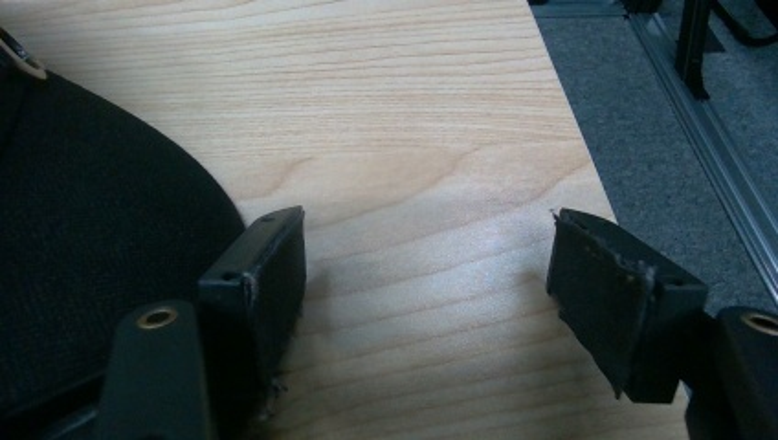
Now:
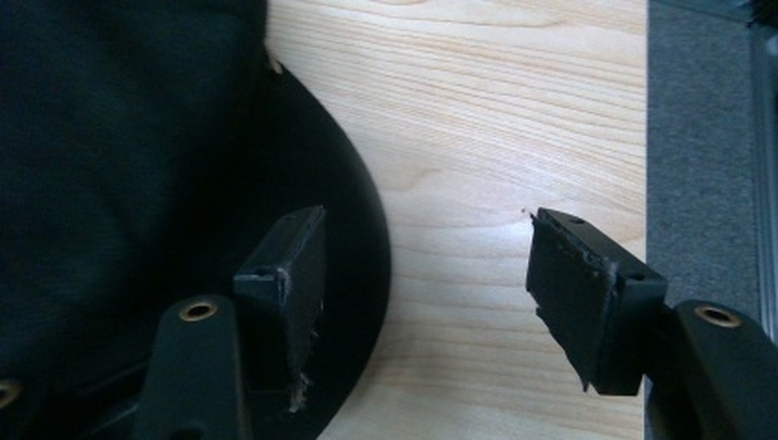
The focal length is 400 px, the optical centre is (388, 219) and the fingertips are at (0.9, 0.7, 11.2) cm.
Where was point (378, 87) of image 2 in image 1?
[220, 89]
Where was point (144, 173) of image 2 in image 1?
out of view
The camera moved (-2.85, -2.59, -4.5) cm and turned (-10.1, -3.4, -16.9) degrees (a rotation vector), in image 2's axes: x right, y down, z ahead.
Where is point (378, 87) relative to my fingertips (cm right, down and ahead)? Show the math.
Match in image 1: (220, 89)
Lens distortion: small
Corrected for the turn = (220, 89) rotated by (10.1, 3.4, 16.9) degrees = (292, -34)
Parallax in y = -34 - 87 = -121 px
Pixels from centre = -34 - 219 = -253 px
Depth = (focal length · move down - pixels from centre · move ahead) / parallax = (400 · (-2.59) - (-253) · (-4.5)) / (-121) = (-1036 - 1138.5) / (-121) = -2174.5 / (-121) = 18.0 cm
Right of the camera = (x - centre x) · depth / focal length = (378 - 388) · 18.0 / 400 = -0.5 cm
Down from the camera = (y - centre y) · depth / focal length = (87 - 219) · 18.0 / 400 = -5.9 cm
From the fingertips = (right, down, depth) - fingertips = (-0.5, -5.9, 18.0) - (0.9, 0.7, 11.2) = (-1.4, -6.6, 6.8) cm
If I closed now, would that point be between the fingertips? no
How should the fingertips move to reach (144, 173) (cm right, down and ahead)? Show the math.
Match in image 1: out of view, so can't triangulate
Depth by eye ≈ 13.6 cm
Right of the camera = (x - centre x) · depth / focal length = (144 - 388) · 13.6 / 400 = -8.3 cm
Down from the camera = (y - centre y) · depth / focal length = (173 - 219) · 13.6 / 400 = -1.6 cm
From the fingertips = (right, down, depth) - fingertips = (-8.3, -1.6, 13.6) - (0.9, 0.7, 11.2) = (-9.2, -2.3, 2.4) cm
If I closed now, would that point be between the fingertips? no
